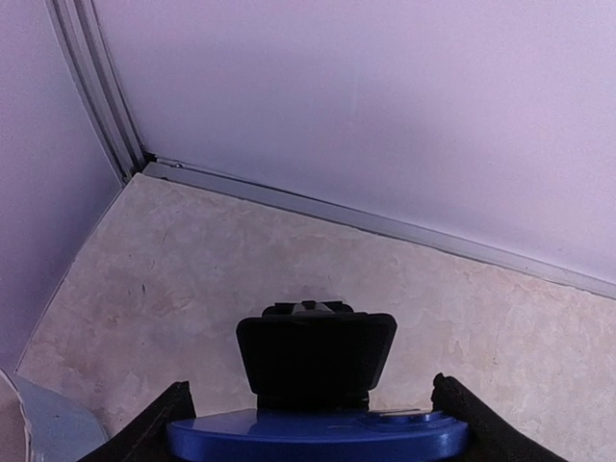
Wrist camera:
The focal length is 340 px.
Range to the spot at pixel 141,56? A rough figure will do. 259 millimeters
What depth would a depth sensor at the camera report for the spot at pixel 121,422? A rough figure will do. 200 millimeters
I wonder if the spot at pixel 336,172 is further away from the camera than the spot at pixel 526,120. yes
